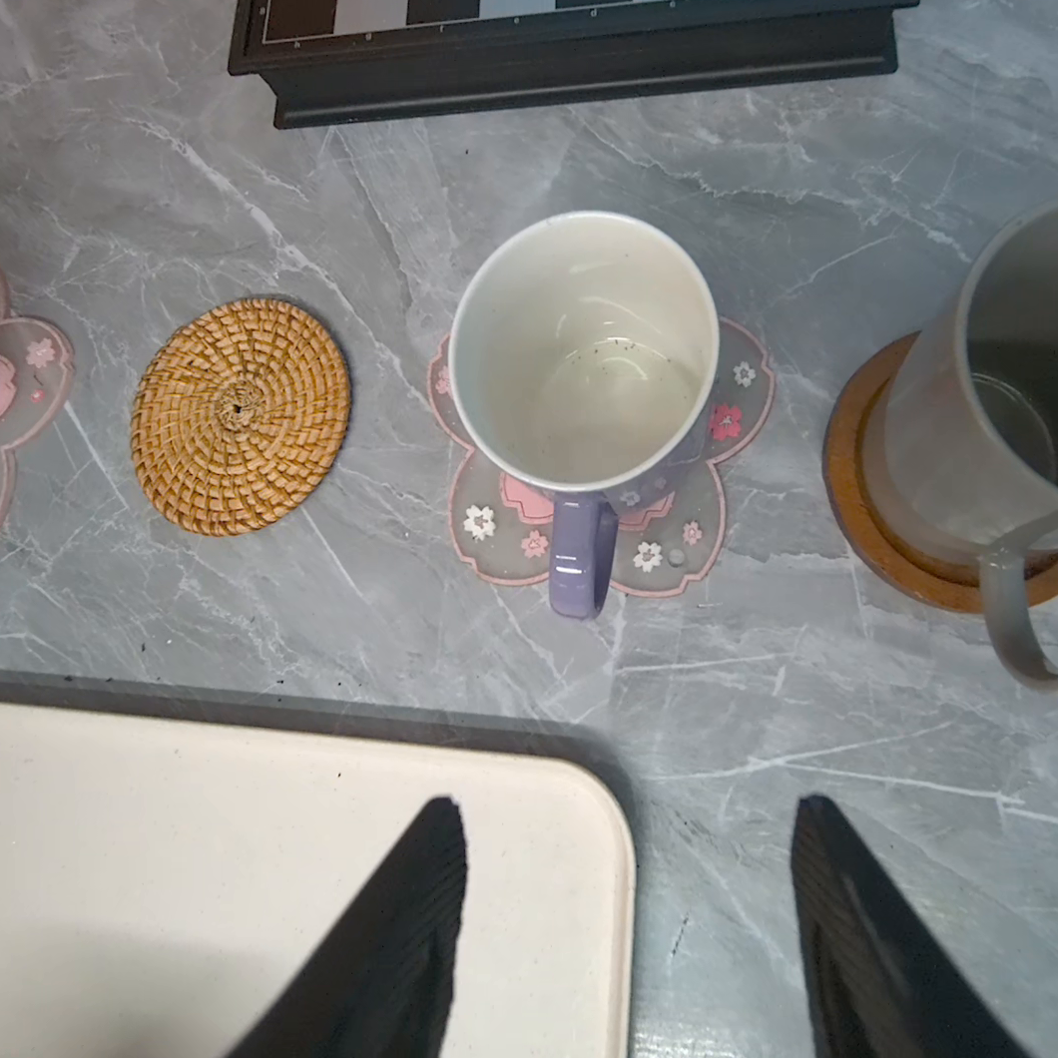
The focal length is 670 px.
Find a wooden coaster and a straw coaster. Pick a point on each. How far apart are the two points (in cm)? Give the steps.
Wooden coaster: at (932, 580), depth ≈ 25.6 cm
Straw coaster: at (241, 413), depth ≈ 31.4 cm
Offset across the image ≈ 30.2 cm
Depth offset = 31.4 − 25.6 = 5.8 cm
Distance = √(offset across the image² + depth offset²) = √(30.2² + 5.8²) = 30.8 cm
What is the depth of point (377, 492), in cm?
30.3
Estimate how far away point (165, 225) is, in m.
0.349
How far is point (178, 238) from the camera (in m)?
0.347
